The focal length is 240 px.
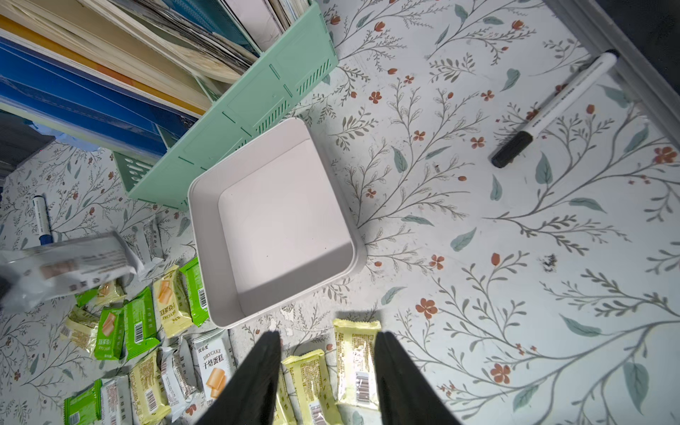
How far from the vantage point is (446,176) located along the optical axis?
0.897ft

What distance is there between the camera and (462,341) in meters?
0.237

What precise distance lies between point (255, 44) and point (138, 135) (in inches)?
7.49

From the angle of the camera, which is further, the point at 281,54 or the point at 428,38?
the point at 428,38

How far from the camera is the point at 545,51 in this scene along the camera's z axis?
0.874 ft

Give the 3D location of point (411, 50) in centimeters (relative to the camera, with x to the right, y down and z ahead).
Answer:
(11.1, -19.9, 32.3)

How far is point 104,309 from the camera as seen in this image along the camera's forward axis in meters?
0.395

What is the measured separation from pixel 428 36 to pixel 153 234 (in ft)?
1.649

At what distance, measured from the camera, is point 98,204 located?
48.1 cm

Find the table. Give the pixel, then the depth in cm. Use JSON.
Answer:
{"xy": [516, 257], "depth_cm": 23.6}

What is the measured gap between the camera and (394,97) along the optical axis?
31.6cm

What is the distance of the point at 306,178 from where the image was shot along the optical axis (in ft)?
1.079

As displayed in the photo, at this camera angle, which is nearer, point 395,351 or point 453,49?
point 395,351

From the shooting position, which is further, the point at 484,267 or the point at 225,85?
the point at 225,85

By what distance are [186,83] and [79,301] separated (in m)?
0.423

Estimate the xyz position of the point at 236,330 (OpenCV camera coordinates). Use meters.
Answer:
(-0.125, 0.154, 0.320)

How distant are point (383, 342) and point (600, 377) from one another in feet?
0.834

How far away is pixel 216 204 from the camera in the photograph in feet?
1.203
